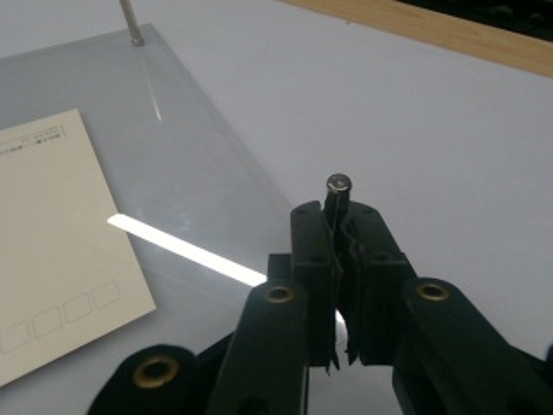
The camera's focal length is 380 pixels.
Q: If you stretched a string from the surface at column 500, row 298 straight to the surface at column 206, row 101, how long would it be in cm? Leave out the unit.
A: 18.4
Q: Estimate the camera's range to the surface at column 227, row 85. (in cm) Leave out the unit.
A: 23.5
Q: Tell which is farther away: the surface at column 332, row 391 or the surface at column 308, row 87.
A: surface at column 308, row 87
Q: Determine whether the surface at column 496, row 144 is positioned at a distance of less than 10 cm from the camera. Write 1 for yes and 0 for no.
A: 0
Q: Nearer to camera: the surface at column 33, row 120, or the surface at column 500, row 298?
A: surface at column 500, row 298
Q: Estimate the distance between the camera and the surface at column 206, row 101. (in cm) Leave out the unit.
A: 22.5
